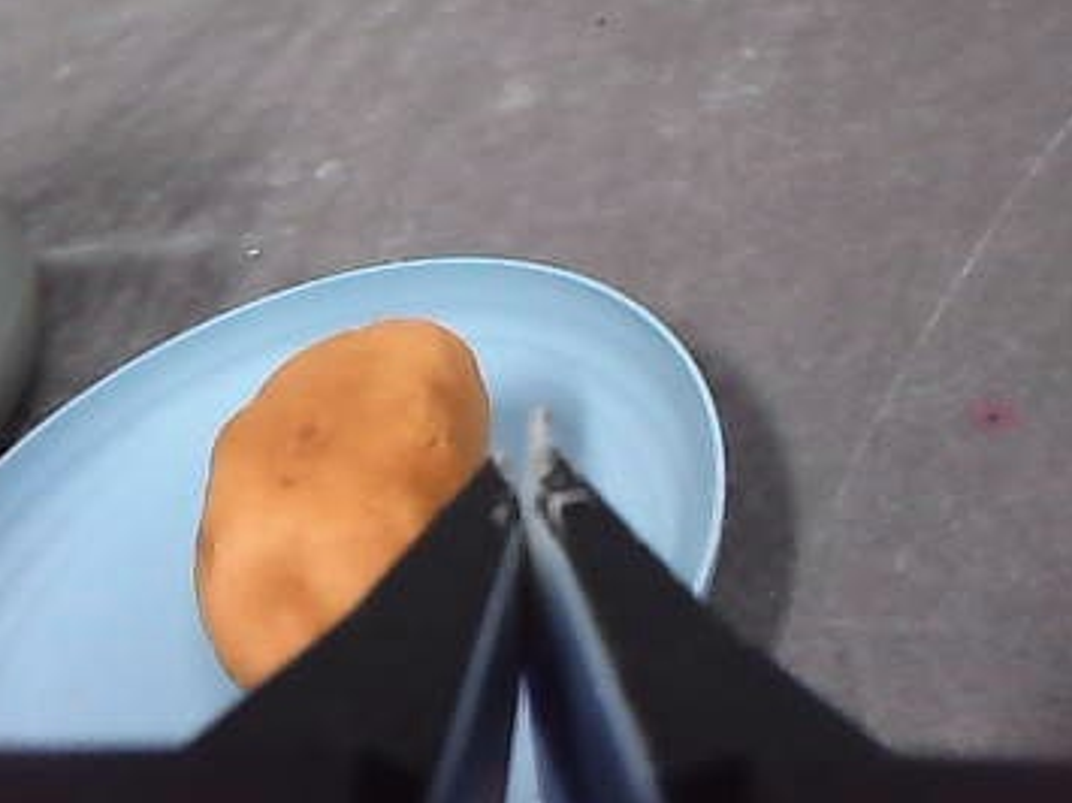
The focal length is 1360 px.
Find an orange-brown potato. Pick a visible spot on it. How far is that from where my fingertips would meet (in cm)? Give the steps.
Where the fingertips would meet: pixel (526, 488), depth ~ 13.4 cm
Orange-brown potato: pixel (366, 427), depth ~ 27.1 cm
Forward = object depth - fingertip depth = 27.1 - 13.4 = 13.7 cm
Right of the fingertips ~ -3.2 cm
Down from the fingertips ~ 1.4 cm
Total distance = sqrt(forward**2 + right**2 + down**2) = sqrt(13.7**2 + (-3.2)**2 + 1.4**2) = 14.1 cm
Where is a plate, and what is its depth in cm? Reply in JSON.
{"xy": [37, 623], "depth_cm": 32.1}
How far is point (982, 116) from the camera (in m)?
0.393
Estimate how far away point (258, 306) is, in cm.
38.1
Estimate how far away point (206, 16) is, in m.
0.679
